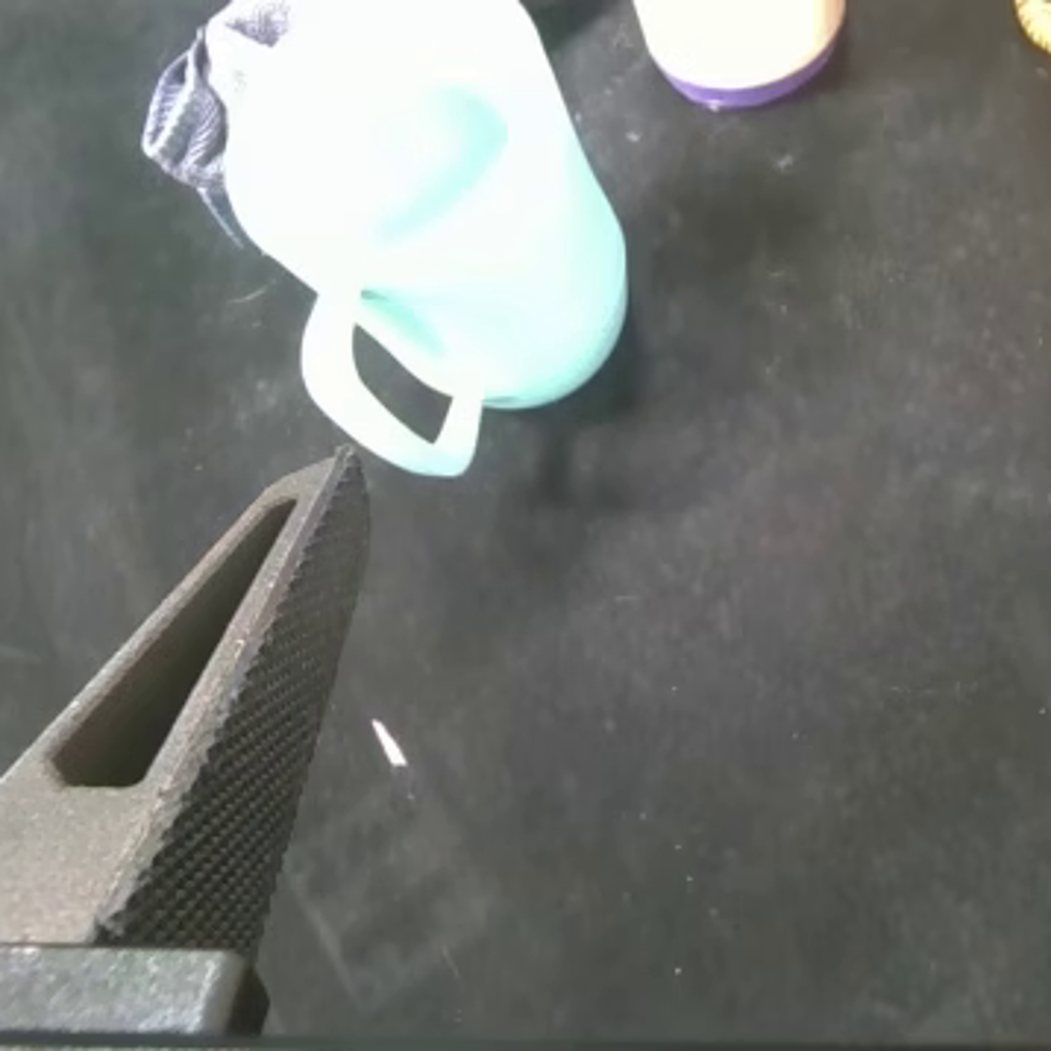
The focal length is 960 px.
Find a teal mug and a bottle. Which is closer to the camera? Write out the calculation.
Teal mug: at (444, 218), depth ~ 20.7 cm
Bottle: at (738, 48), depth ~ 28.0 cm
Compare the depths: 20.7 < 28.0
Closer to the camera: teal mug
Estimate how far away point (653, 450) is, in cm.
27.1
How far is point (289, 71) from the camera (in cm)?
22.4
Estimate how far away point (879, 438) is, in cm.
25.3
